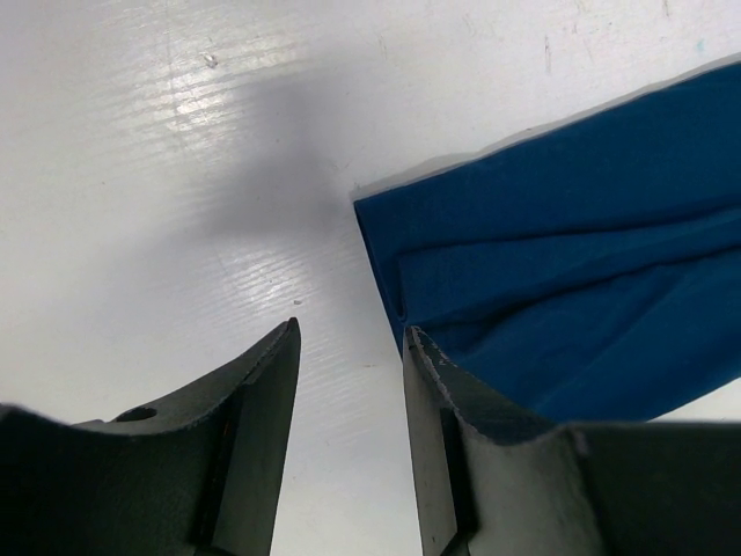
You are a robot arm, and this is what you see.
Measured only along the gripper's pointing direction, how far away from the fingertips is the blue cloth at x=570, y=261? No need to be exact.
0.09 m.
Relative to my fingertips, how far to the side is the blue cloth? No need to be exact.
0.12 m right.
